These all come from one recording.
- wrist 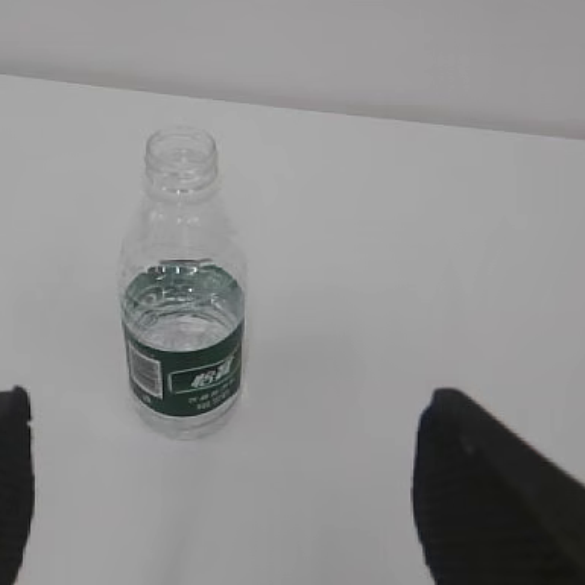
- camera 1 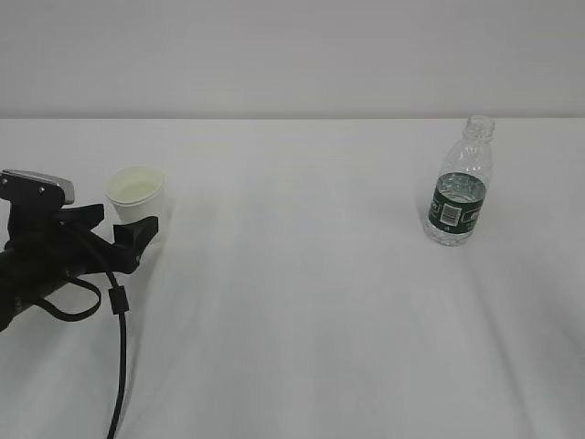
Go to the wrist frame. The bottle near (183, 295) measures 5.8 cm across.
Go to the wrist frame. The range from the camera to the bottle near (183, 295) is 32.8 cm.
